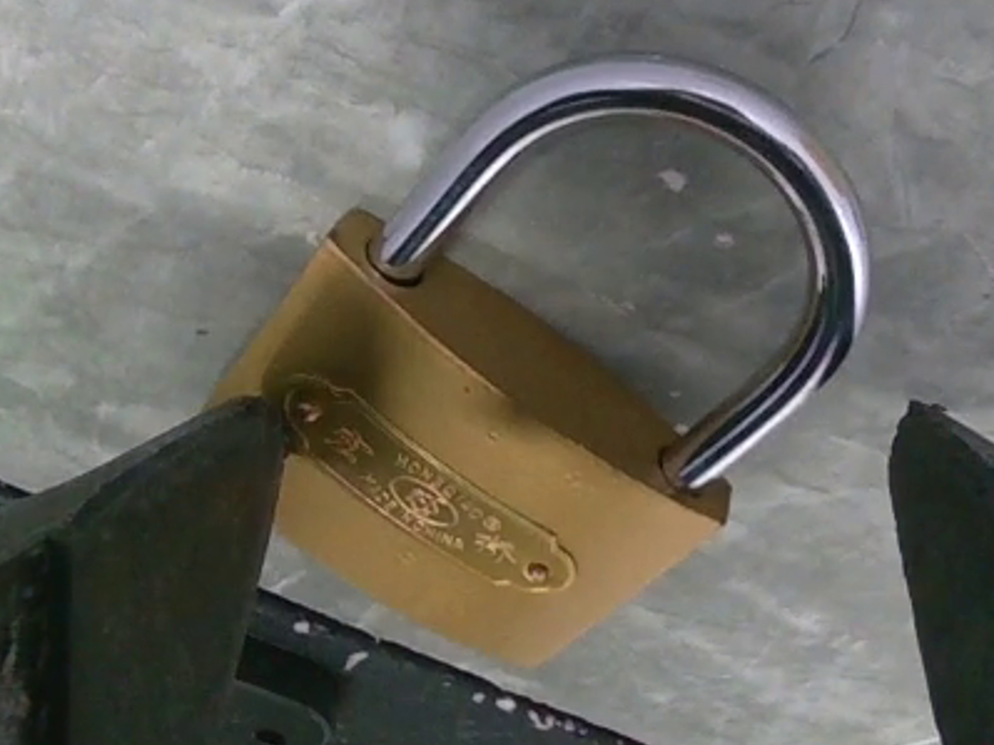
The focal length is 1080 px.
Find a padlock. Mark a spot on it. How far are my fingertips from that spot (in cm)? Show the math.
Where the fingertips would meet: at (583, 417), depth ≈ 14.9 cm
Padlock: at (494, 494), depth ≈ 15.3 cm
Ahead = object depth - fingertip depth = 15.3 - 14.9 = 0.4 cm
Right of the fingertips ≈ -1.3 cm
Down from the fingertips ≈ 1.1 cm
Total distance = sqrt(ahead^2 + right^2 + down^2) = sqrt(0.4^2 + (-1.3)^2 + 1.1^2) = 1.7 cm
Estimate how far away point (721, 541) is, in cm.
18.0
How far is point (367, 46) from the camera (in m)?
0.13
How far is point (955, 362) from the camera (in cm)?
15.2
